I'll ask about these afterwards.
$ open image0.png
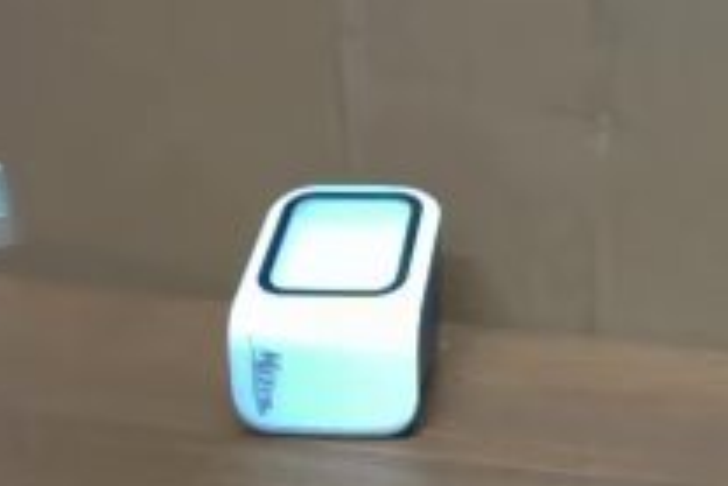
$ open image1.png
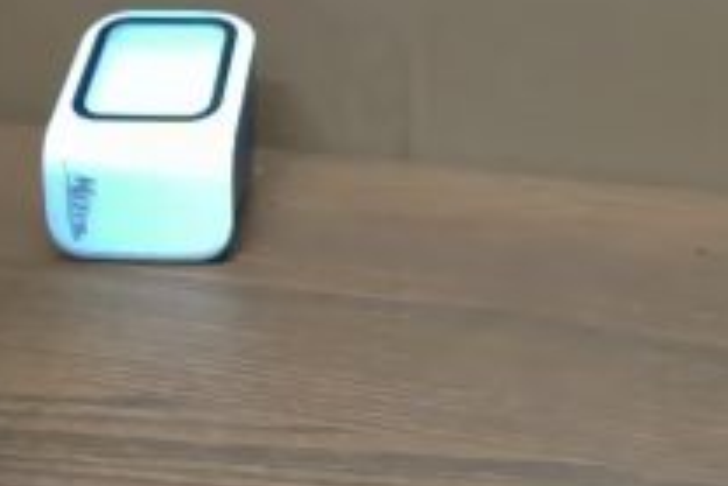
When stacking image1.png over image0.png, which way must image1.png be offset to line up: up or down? Down
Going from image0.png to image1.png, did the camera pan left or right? Right
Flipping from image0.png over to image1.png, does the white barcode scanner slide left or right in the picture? Left
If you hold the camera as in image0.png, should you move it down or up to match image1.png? Down
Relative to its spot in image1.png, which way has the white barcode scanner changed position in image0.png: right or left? Right
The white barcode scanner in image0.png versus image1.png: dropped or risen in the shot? Dropped
